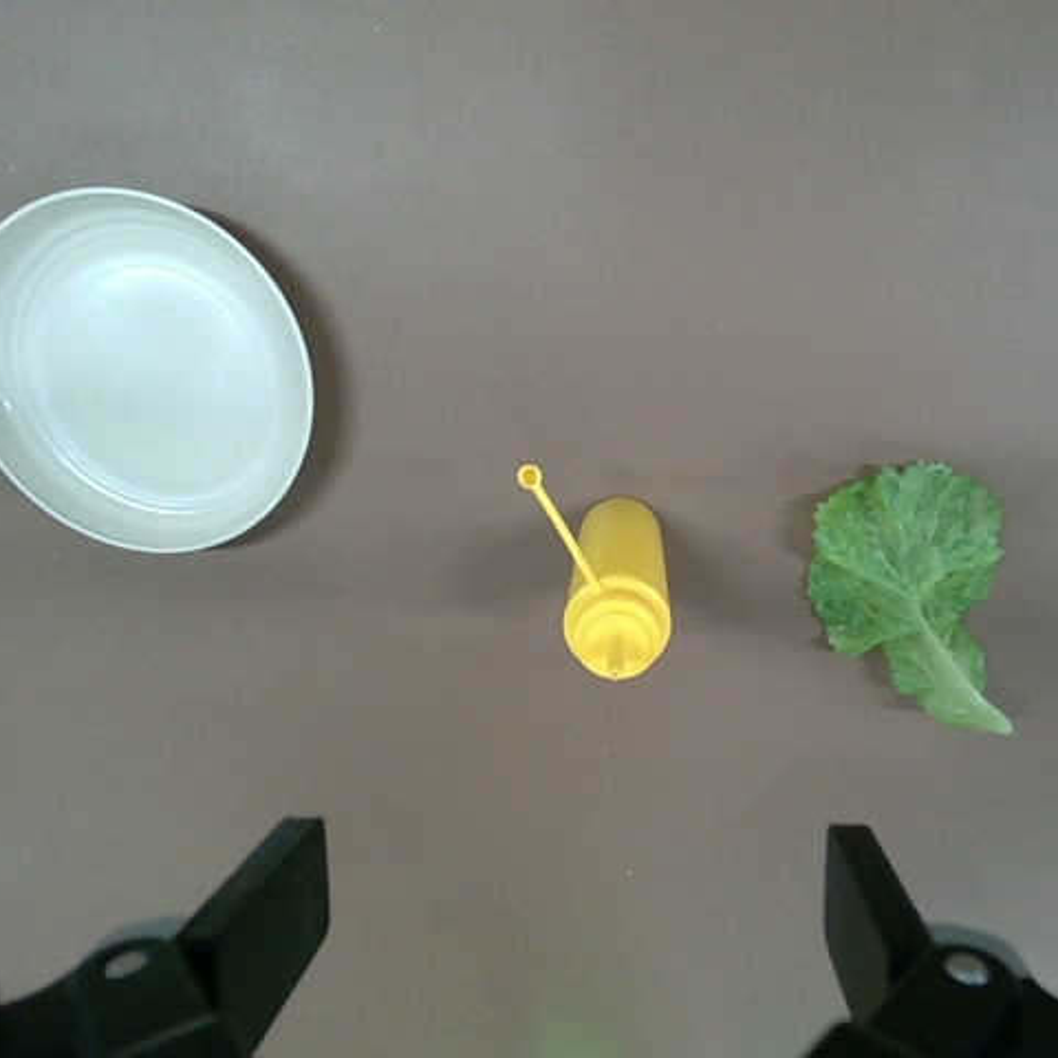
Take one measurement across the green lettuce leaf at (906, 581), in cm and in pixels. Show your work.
True span ≈ 13.7 cm
Endpoints: (902, 469), (911, 695)
Span in the image = √((911 − 902)² + (695 − 469)²) = 226 px
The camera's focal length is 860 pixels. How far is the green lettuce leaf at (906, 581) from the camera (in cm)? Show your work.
Depth = focal length × true span ÷ span in the image = 860 × 13.7 ÷ 226 = 52.1 cm
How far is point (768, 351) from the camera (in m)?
0.48
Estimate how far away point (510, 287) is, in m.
0.47
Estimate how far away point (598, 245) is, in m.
0.46
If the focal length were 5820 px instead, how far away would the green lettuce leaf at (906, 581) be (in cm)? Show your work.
Depth = focal length × true span ÷ span in the image = 5820 × 13.7 ÷ 226 = 352.8 cm
